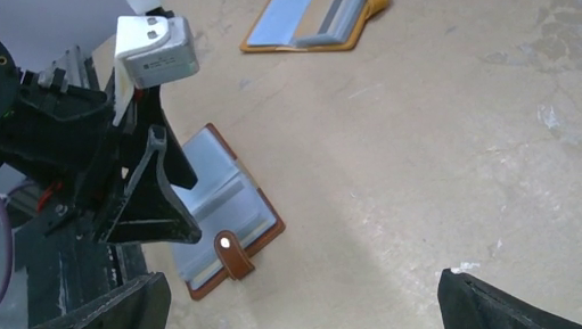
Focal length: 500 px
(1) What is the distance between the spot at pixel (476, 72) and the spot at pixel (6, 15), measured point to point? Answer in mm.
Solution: I'd say 724 mm.
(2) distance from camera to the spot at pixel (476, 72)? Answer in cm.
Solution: The camera is 42.2 cm from the spot at pixel (476, 72).
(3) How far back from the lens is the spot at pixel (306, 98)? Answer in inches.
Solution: Depth: 20.0 in.
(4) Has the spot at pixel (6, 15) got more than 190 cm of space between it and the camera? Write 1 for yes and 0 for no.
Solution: 0
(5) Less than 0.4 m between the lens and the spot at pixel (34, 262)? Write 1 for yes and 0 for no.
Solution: 0
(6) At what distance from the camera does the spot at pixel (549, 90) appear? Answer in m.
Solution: 0.377 m or so.
